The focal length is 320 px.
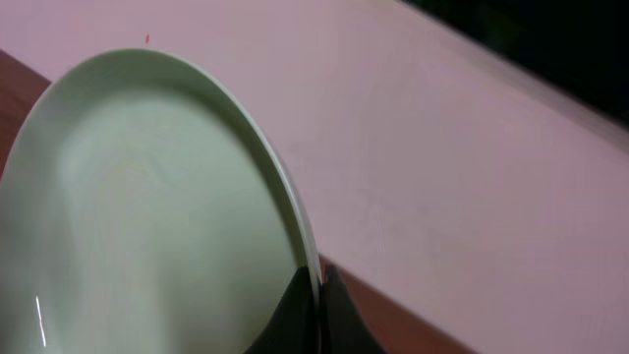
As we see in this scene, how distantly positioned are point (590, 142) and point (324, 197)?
326 millimetres

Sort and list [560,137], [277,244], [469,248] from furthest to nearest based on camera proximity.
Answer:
[469,248], [560,137], [277,244]

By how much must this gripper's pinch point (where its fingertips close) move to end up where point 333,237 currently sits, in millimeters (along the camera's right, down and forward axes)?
(34, 61, 402)

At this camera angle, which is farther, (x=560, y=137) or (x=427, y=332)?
(x=427, y=332)

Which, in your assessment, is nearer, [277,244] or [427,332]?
[277,244]

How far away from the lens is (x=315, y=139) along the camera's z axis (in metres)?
0.446

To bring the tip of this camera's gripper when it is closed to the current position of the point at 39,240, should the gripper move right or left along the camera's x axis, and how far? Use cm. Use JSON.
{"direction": "left", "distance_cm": 13.9}

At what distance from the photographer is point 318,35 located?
397 millimetres

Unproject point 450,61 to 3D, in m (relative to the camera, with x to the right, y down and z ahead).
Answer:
(0.161, -0.133, 0.368)

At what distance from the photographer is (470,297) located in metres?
0.462

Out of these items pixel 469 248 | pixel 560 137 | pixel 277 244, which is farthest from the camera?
pixel 469 248

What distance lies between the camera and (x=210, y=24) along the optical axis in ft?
1.420

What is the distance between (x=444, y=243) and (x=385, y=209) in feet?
0.307

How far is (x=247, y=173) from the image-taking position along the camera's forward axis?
0.118 m

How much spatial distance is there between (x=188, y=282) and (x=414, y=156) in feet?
1.140

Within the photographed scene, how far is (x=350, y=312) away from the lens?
66 mm

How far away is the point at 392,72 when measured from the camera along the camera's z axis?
1.272ft

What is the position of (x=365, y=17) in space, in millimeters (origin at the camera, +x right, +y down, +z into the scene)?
(63, -188, 377)

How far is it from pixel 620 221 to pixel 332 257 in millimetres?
365

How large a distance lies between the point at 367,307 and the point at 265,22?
1.384ft

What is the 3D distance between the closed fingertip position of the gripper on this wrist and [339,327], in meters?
0.035

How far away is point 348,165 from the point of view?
0.446m

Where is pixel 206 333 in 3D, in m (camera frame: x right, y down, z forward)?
(-0.041, 0.062, 0.125)

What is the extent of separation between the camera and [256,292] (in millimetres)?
115

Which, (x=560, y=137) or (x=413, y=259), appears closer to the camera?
(x=560, y=137)

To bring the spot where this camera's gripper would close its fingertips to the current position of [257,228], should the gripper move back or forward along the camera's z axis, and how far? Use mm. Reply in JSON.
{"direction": "forward", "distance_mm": 22}

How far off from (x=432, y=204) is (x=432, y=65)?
17.9 centimetres
